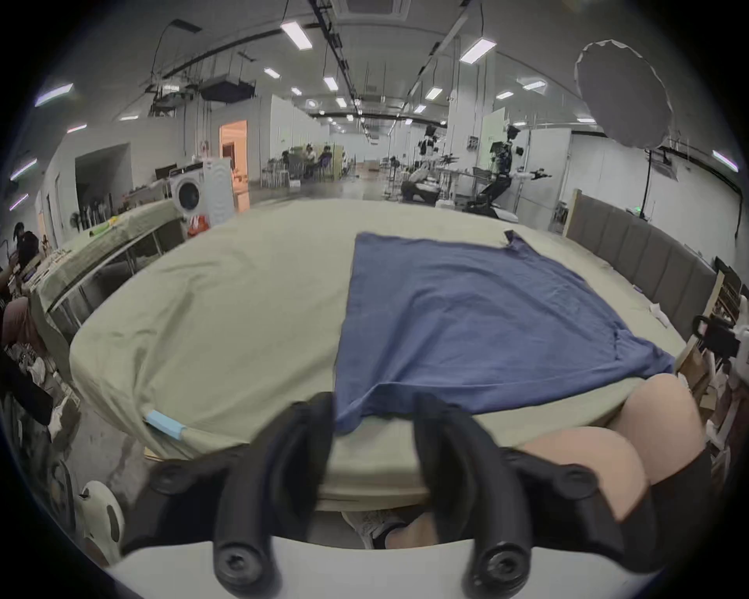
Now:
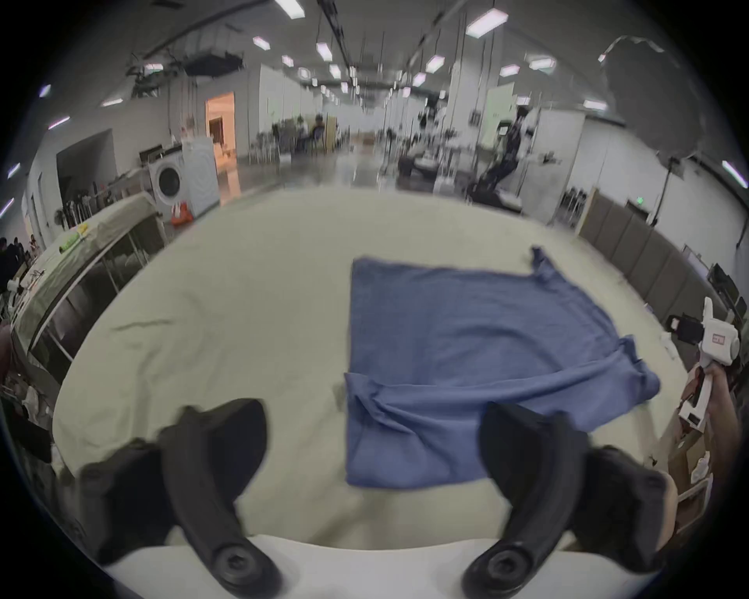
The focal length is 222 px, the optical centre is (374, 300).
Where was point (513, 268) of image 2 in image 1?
[488, 243]
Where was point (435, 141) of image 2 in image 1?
[435, 166]
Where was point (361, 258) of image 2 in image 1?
[362, 232]
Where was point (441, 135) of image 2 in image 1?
[441, 161]
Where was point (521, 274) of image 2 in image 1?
[494, 246]
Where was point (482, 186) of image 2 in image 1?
[479, 203]
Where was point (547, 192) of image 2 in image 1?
[541, 207]
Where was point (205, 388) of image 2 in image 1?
[244, 286]
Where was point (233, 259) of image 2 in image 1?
[264, 234]
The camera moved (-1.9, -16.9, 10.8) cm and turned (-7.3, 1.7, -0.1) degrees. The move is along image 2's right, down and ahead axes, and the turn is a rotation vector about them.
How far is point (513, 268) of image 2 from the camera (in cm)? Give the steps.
Match in image 1: (488, 243)
Lens distortion: too large to triangulate
Depth by eye ≈ 49.9 cm
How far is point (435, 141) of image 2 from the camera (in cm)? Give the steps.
Match in image 1: (435, 166)
Lens distortion: too large to triangulate
Depth by eye ≈ 322.1 cm
